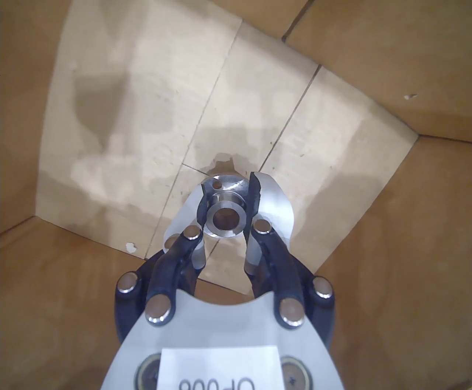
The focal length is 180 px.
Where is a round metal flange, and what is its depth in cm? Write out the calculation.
Position in the image: (225, 218)
Endpoints: (225, 174), (225, 237)
Apparent size = 237 − 174 = 63 px
Physical size ≈ 4.3 cm
Distance from the camera = focal length × physical size / apparent size = 180 × 4.3 / 63 = 12.3 cm
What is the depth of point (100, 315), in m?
0.119
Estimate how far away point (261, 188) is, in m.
0.108
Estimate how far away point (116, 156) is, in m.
0.143
